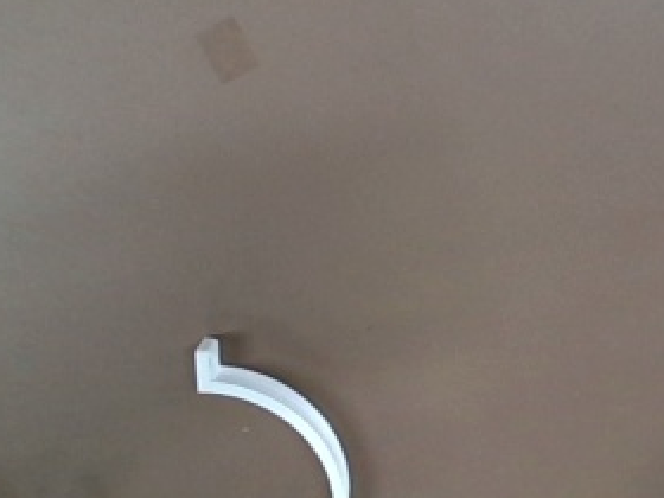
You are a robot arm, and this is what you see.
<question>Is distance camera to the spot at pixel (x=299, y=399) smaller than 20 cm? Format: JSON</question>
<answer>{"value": false}</answer>
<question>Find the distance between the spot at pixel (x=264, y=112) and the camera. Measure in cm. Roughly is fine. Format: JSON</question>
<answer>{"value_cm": 51}</answer>
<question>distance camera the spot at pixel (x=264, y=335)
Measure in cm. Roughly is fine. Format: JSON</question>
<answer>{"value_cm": 55}</answer>
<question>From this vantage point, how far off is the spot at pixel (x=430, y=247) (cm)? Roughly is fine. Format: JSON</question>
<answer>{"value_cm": 52}</answer>
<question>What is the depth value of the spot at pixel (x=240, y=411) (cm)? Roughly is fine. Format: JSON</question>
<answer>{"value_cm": 56}</answer>
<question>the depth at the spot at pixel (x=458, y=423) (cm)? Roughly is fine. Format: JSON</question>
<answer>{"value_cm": 55}</answer>
